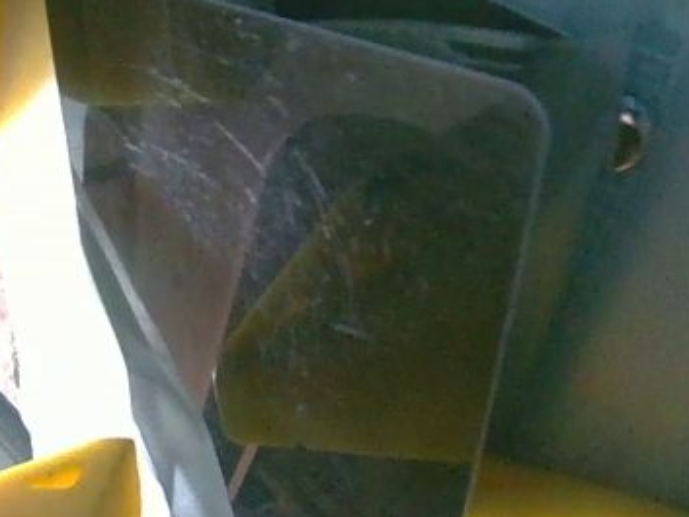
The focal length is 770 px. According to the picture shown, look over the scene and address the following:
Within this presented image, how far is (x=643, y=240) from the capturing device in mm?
71

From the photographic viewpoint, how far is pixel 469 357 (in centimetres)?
6.8

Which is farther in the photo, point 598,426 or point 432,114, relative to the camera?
point 598,426

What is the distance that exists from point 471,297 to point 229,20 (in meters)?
0.03

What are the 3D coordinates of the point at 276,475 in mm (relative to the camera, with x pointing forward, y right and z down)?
(86, -8, 24)

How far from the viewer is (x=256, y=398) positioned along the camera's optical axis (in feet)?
0.27

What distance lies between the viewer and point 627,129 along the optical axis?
0.220 feet

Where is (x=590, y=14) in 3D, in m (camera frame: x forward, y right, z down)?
(0.065, 0.021, -0.021)

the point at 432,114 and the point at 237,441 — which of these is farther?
the point at 237,441

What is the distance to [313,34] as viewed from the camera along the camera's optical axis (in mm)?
62

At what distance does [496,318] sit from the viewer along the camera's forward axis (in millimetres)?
65

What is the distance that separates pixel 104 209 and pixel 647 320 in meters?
0.06

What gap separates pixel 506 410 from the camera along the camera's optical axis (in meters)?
0.09

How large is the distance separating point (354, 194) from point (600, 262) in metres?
0.03

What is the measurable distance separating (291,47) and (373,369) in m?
0.03

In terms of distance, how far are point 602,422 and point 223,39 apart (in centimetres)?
5.3

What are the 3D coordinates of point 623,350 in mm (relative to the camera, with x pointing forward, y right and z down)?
(76, 26, 8)

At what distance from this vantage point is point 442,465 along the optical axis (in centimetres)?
7.4

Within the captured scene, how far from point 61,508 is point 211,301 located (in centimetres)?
2.4

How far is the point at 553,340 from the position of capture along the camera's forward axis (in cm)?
8.0
